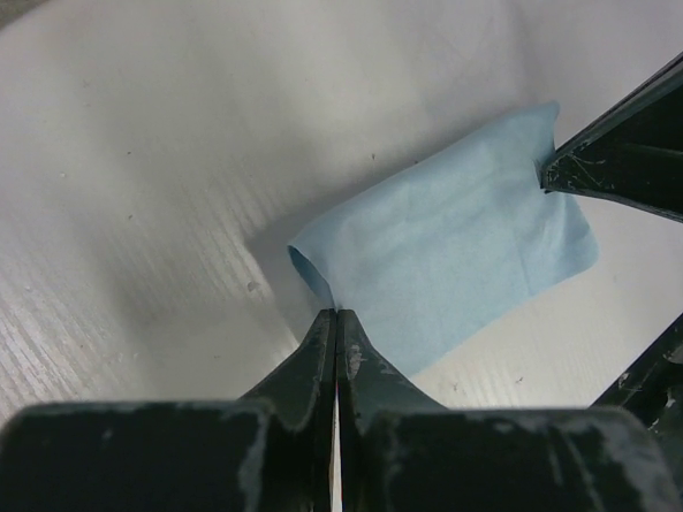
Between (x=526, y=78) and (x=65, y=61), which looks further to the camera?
(x=526, y=78)

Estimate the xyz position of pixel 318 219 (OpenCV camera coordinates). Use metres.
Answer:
(-0.008, -0.012, 0.153)

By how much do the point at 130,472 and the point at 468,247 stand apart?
17.1 cm

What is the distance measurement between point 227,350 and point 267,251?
37mm

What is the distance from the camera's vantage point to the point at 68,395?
136 millimetres

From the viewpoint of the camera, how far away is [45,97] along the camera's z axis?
5.20 inches

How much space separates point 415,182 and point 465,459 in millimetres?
145

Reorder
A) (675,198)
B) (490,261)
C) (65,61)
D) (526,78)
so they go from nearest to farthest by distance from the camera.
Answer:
(65,61) → (675,198) → (490,261) → (526,78)

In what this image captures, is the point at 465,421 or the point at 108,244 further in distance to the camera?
the point at 108,244

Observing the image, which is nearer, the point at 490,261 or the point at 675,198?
the point at 675,198

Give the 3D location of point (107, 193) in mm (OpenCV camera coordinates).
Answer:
(-73, -19, 139)

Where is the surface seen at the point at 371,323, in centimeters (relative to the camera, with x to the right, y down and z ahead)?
(1.1, 2.6, 16.9)

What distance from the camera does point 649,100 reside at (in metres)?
0.15

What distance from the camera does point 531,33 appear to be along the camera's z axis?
0.21 metres

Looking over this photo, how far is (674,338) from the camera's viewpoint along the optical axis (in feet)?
0.93

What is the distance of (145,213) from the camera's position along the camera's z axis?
0.14 metres

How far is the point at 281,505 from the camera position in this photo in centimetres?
4.4

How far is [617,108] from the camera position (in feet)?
0.53

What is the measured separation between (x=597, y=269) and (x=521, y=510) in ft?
0.81

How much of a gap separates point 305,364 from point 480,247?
0.387 ft

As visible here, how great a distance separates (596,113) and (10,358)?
0.902ft

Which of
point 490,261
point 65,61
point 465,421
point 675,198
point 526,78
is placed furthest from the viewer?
point 526,78

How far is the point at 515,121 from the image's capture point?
18.6 cm
